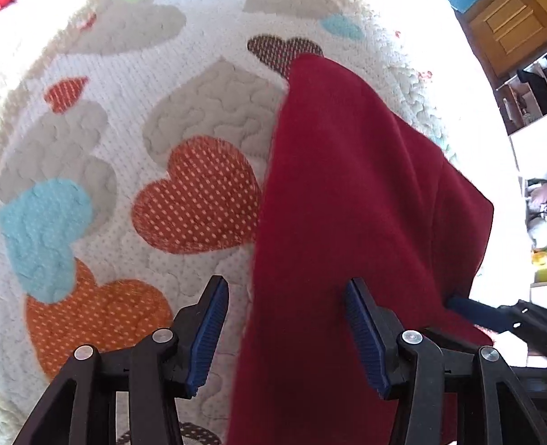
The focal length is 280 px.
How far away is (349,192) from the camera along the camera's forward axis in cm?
16.1

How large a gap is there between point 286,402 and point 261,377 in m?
0.02

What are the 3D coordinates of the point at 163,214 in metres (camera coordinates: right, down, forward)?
(-0.076, -0.006, 0.183)

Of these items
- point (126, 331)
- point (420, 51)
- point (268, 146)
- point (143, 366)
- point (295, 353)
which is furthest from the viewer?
point (420, 51)

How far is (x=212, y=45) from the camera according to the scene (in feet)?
0.77

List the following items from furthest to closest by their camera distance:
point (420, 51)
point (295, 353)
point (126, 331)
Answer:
1. point (420, 51)
2. point (126, 331)
3. point (295, 353)

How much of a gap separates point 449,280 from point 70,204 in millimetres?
289

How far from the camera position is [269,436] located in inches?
4.83

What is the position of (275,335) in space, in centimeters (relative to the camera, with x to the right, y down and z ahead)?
(0.1, 5.8, 13.6)

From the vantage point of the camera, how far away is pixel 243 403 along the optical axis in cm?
12.7

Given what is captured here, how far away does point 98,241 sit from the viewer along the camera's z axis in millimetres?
171

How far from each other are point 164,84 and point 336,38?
21.2 cm

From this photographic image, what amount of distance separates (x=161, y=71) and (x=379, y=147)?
7.98 inches

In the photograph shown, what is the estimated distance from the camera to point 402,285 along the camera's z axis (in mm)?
155

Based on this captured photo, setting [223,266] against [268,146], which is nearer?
[223,266]

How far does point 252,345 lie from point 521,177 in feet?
5.47

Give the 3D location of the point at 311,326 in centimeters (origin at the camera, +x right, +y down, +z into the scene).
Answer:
(2.0, 5.5, 13.8)

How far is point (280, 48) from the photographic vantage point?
0.820 feet

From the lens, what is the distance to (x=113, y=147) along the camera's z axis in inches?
7.50

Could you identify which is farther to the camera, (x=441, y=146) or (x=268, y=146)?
(x=441, y=146)

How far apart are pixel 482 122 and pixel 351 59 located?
24.9 cm

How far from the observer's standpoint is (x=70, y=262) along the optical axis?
0.16 meters
